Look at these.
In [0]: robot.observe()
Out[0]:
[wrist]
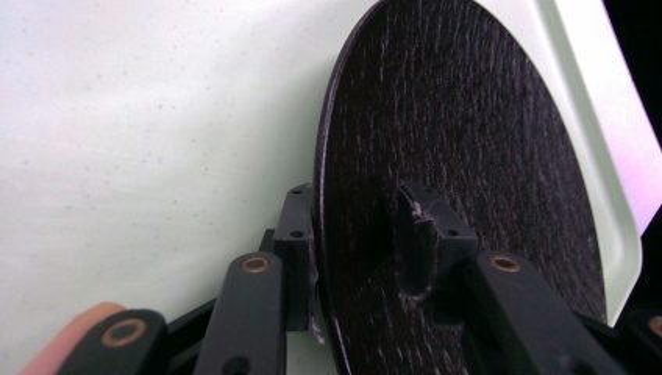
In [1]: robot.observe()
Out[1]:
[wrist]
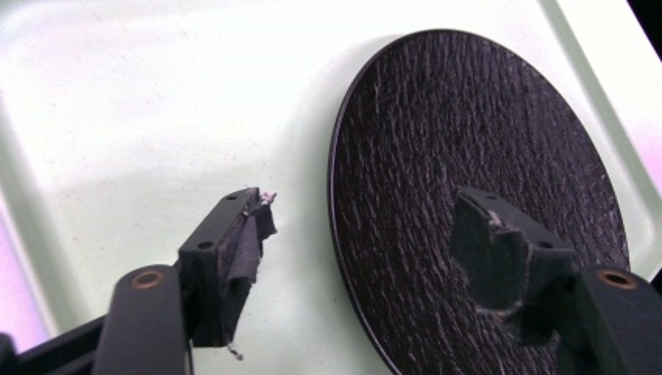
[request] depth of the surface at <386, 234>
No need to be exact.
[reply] 159 millimeters
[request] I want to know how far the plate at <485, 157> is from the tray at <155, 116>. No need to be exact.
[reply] 176 millimeters
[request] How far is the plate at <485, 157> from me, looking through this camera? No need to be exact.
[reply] 202 millimeters
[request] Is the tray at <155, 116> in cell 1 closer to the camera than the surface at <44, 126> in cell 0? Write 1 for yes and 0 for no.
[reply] 0
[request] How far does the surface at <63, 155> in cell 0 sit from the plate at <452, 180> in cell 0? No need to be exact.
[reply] 138 millimeters
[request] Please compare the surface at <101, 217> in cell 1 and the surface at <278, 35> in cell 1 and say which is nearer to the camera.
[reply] The surface at <101, 217> in cell 1
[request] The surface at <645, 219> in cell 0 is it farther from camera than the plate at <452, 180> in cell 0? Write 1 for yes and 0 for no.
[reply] 1
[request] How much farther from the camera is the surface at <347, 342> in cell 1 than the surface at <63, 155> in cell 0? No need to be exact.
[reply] 63 millimeters
